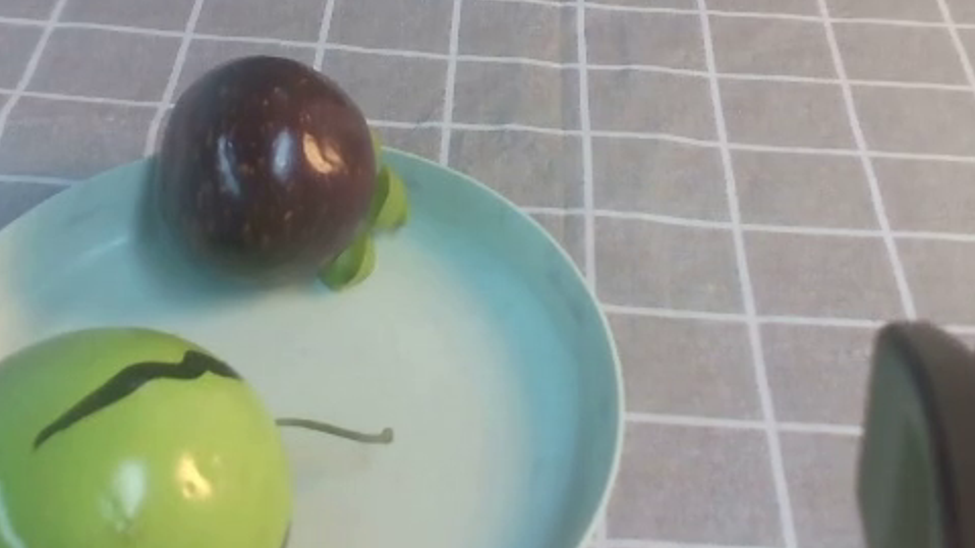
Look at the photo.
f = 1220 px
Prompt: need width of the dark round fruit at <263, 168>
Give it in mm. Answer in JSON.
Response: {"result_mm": 62}

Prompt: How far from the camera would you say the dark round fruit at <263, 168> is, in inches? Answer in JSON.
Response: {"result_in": 13.1}

